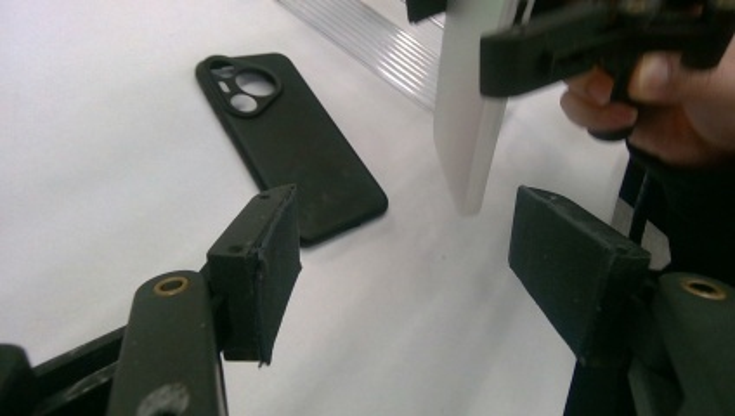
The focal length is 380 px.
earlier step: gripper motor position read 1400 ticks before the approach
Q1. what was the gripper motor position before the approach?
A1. 1400 ticks

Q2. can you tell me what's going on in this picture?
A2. an open black gripper points at a white surface with a black phone case lying on it, while a hand at the upper right works another black tool next to a pale flat object.

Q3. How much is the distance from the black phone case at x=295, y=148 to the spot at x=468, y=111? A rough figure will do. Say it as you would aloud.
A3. One hundred twenty-eight millimetres

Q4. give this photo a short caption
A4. open gripper over a black phone case

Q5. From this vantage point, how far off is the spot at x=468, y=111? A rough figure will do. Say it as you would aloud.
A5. One hundred seventy-eight millimetres

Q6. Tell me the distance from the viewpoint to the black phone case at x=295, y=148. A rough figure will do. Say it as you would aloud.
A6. Two hundred sixty millimetres

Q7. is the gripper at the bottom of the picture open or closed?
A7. it's open

